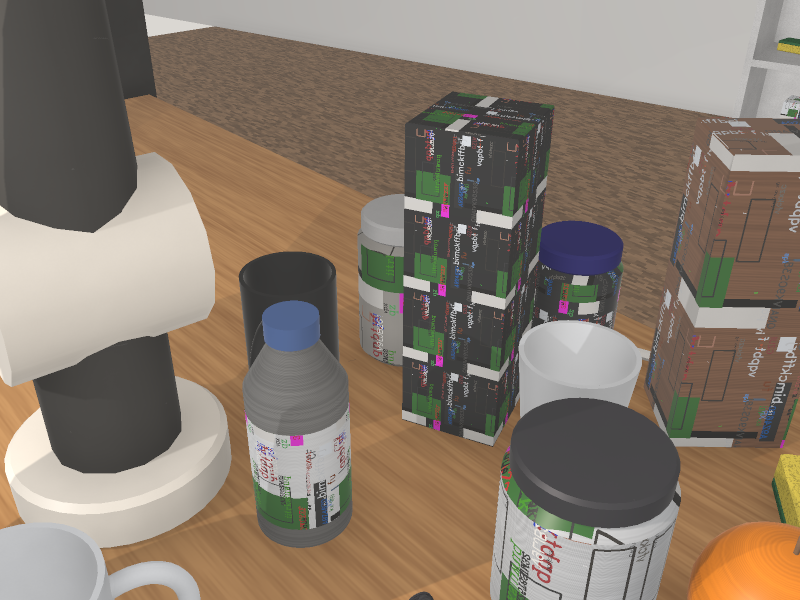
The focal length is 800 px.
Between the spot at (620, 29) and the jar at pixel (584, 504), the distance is 3.672 m.
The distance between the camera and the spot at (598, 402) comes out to 0.411 m.
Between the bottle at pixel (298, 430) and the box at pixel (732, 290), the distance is 0.273 m.
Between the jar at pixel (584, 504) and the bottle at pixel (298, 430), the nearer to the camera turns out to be the jar.
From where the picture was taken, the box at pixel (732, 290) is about 0.486 m away.
